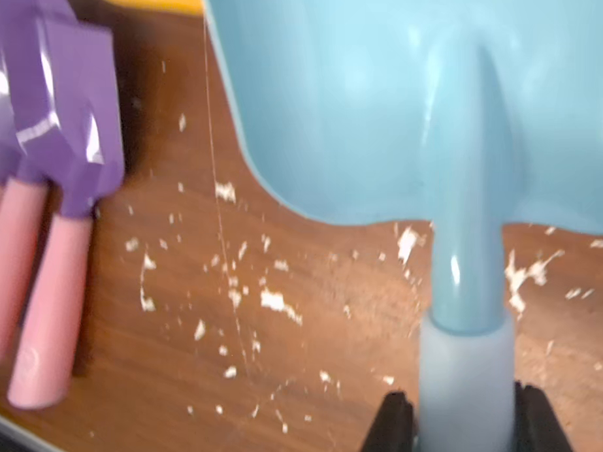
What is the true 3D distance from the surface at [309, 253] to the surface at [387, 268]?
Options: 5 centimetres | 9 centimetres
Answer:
5 centimetres
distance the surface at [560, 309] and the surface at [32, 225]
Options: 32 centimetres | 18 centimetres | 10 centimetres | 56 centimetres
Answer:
32 centimetres
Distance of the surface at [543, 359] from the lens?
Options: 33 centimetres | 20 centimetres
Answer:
20 centimetres
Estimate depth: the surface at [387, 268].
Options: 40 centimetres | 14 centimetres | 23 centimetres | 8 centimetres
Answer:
23 centimetres
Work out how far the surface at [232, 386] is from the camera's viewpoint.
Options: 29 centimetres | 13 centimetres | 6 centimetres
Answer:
29 centimetres
